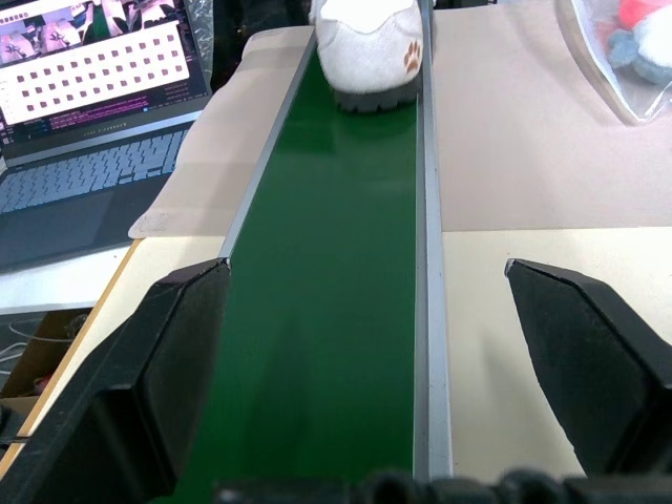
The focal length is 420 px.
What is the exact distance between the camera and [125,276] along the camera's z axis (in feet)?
0.895

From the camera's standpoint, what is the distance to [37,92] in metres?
0.593

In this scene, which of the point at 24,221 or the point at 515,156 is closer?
the point at 515,156

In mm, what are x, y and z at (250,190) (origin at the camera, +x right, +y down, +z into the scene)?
(-43, -31, 208)

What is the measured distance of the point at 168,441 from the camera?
0.216ft

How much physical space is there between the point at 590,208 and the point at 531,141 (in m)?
0.080

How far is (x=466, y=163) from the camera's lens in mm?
300

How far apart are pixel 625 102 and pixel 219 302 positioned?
34.3 centimetres

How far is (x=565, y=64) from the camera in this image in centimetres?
37.0

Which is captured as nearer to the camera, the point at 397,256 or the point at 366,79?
the point at 397,256

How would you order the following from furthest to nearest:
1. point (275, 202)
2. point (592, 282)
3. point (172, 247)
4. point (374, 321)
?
1. point (172, 247)
2. point (275, 202)
3. point (374, 321)
4. point (592, 282)

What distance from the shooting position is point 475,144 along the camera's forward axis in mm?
315

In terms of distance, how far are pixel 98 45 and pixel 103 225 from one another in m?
0.296

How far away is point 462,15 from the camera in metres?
0.484

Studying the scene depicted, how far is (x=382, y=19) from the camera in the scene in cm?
22.0

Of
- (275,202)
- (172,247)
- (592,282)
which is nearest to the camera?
(592,282)

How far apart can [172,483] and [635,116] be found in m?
0.366

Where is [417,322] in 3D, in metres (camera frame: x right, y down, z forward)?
(0.028, 0.024, 0.140)

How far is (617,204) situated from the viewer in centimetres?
24.7

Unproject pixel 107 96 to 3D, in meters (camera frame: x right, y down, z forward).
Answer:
(-0.326, -0.223, 0.589)

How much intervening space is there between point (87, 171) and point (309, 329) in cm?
52.3

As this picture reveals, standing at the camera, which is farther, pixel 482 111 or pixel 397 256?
pixel 482 111

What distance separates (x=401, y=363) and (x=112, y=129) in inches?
23.93
